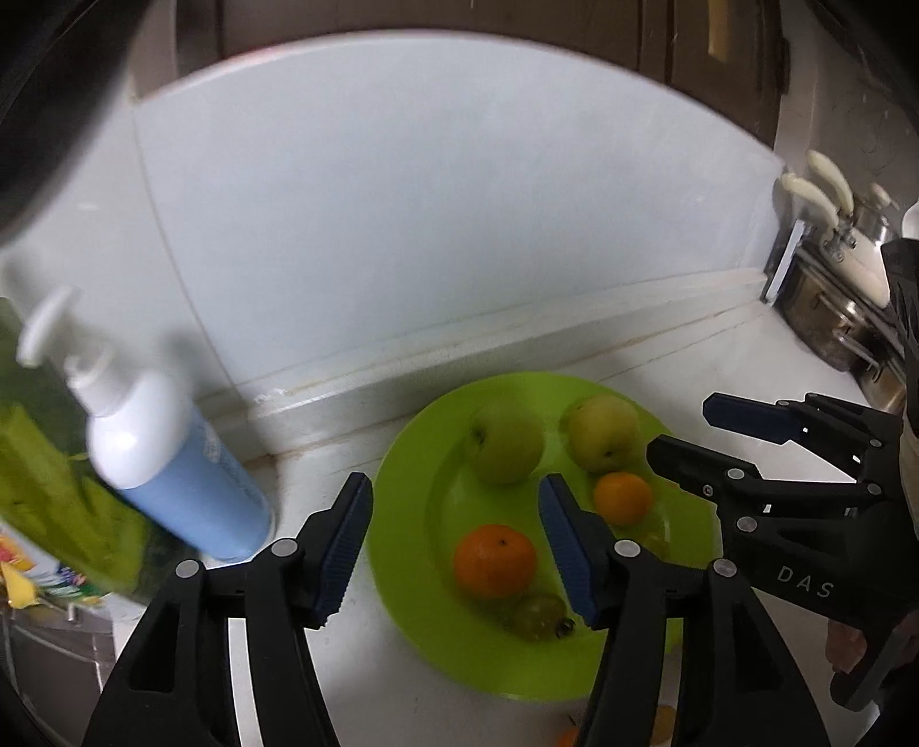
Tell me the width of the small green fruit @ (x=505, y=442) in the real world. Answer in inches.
roughly 1.8 in
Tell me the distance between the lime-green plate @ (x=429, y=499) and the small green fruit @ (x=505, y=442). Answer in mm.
Estimated: 59 mm.
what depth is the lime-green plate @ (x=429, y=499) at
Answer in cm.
Looks like 20.5 cm.
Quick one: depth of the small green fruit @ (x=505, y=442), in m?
I'd say 0.190 m.
